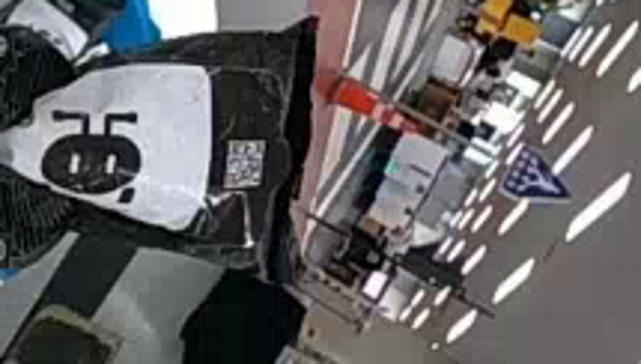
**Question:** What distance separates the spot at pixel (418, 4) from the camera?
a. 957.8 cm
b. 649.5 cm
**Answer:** b

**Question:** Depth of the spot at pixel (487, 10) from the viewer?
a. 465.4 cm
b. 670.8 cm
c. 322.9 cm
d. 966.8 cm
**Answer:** d

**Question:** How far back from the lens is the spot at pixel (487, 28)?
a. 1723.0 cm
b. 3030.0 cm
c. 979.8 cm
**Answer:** c

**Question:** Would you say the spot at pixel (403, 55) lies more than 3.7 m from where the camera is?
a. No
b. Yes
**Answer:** b

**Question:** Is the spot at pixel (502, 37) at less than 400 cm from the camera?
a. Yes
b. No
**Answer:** b

